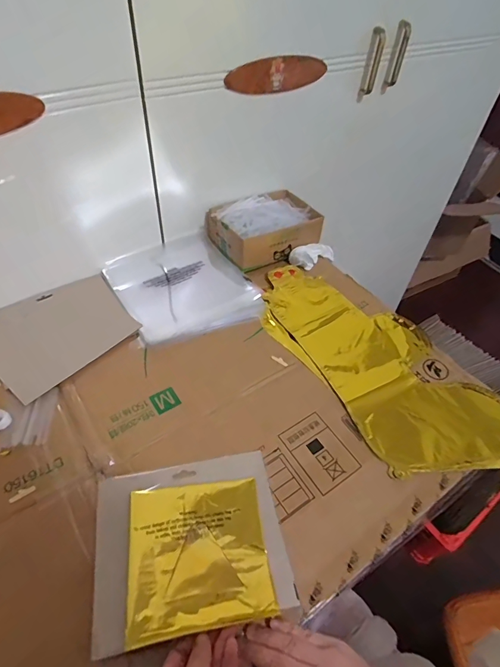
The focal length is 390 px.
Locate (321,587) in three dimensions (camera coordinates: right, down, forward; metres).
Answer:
(0.075, 0.266, 0.406)

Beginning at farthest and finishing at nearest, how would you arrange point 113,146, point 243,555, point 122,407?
1. point 113,146
2. point 122,407
3. point 243,555

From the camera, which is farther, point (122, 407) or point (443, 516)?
point (443, 516)

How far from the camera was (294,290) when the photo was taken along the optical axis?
68.8 cm

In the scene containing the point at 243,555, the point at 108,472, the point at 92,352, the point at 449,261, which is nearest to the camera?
the point at 243,555

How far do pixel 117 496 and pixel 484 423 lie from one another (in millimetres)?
489

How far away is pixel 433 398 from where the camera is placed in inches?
22.14

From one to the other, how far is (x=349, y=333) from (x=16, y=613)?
20.88 inches

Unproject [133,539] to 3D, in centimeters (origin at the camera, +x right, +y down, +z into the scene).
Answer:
(-12.3, 21.5, 40.6)

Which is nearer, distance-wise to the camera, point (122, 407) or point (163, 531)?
point (163, 531)

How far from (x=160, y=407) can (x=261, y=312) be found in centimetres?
23.3

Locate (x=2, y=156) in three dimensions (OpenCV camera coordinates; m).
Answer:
(-0.349, -0.248, 0.545)

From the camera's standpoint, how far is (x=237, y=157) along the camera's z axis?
1.236m

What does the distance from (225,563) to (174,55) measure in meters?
0.665

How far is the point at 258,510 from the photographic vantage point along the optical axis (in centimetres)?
44.1

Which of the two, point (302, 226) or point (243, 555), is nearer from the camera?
point (243, 555)

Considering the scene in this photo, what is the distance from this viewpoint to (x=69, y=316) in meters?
0.674

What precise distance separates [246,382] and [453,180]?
1.080m

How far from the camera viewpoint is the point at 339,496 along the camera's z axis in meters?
0.463

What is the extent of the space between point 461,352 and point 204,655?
0.927m

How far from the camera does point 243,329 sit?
63.0cm

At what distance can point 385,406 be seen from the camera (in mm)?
545

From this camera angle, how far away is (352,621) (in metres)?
0.506
